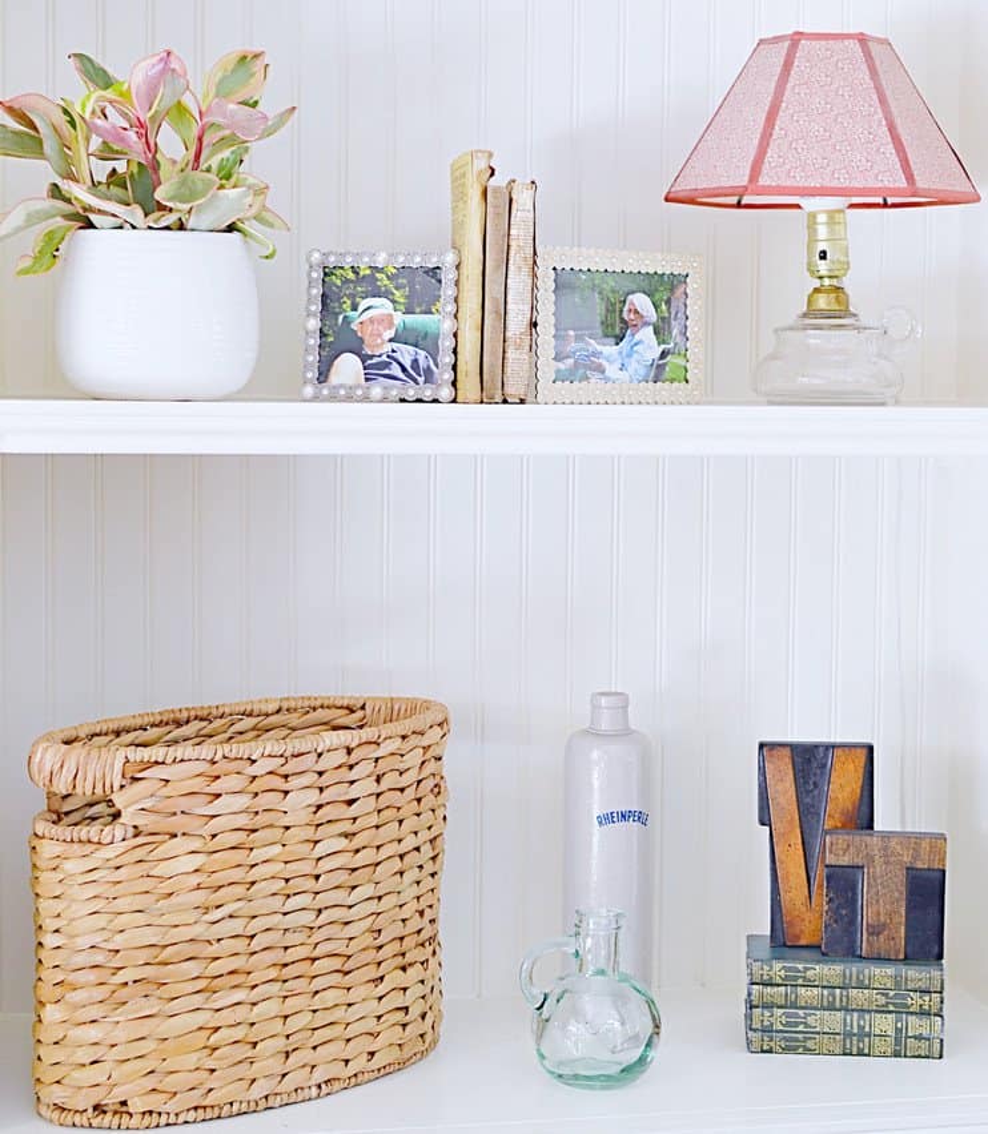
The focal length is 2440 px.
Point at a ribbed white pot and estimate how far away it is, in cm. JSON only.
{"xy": [157, 314], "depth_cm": 186.1}
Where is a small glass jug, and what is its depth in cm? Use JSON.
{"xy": [591, 1009], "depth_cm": 198.4}
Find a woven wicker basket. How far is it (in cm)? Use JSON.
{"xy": [233, 905], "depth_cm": 191.7}
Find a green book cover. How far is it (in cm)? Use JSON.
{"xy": [836, 969], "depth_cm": 205.0}
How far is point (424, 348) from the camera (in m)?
1.972
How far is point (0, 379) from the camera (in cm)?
212.1
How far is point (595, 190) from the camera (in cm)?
219.6
